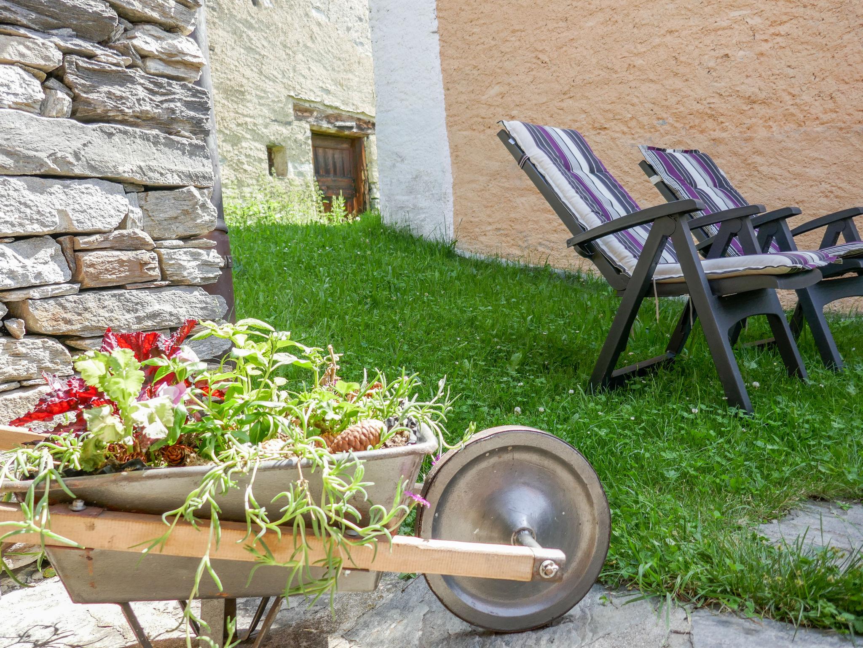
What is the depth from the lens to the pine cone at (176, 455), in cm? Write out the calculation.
Opposite edges: (159, 449), (192, 449)
Actual span parallel to the image plane: about 5.2 cm
Span in the image = 192 - 159 = 33 px
Focal length: about 660 px
Distance = focal length * actual span / span in the image = 660 * 5.2 / 33 = 104.0 cm
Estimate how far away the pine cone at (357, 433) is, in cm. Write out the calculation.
Opposite edges: (330, 450), (384, 426)
Actual span parallel to the image plane: about 9.6 cm
Span in the image = sqrt((384 - 330)^2 + (450 - 426)^2) = 59 px
Distance = focal length * actual span / span in the image = 660 * 9.6 / 59 = 107.4 cm
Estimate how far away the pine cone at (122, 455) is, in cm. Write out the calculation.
Opposite edges: (105, 466), (149, 467)
Actual span parallel to the image plane: about 6.8 cm
Span in the image = sqrt((149 - 105)^2 + (467 - 466)^2) = 44 px
Distance = focal length * actual span / span in the image = 660 * 6.8 / 44 = 102.0 cm
